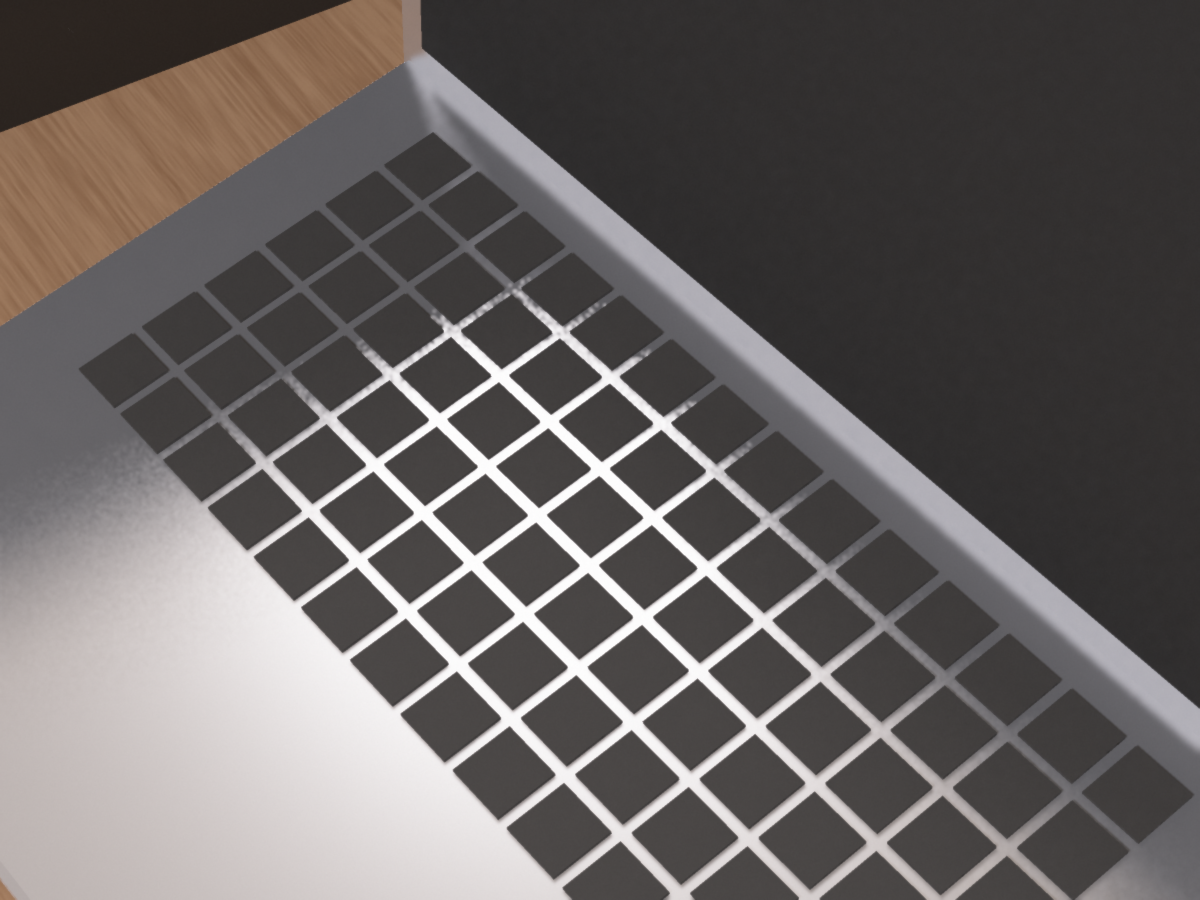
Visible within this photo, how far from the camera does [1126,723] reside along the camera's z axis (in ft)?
1.812

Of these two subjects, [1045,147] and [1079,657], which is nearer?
[1045,147]

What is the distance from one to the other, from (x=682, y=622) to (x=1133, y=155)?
158 millimetres

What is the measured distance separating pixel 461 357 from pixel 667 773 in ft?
0.414

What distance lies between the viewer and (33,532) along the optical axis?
0.611 meters

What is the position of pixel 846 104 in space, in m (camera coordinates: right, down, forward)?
(0.051, -0.072, 0.541)

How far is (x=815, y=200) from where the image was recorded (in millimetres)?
567

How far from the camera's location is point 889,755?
55.2cm

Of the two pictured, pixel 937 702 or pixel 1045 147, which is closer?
pixel 1045 147

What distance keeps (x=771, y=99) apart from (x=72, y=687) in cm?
20.4

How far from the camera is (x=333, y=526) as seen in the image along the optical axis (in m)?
0.603

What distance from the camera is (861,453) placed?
1.969ft

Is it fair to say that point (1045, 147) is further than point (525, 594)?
No

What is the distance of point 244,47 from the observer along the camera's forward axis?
28.18 inches

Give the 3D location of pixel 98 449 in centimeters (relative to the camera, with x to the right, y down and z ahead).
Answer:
(-12.1, 0.0, 62.4)

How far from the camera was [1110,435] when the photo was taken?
0.523 m

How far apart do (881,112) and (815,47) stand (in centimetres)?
2.1
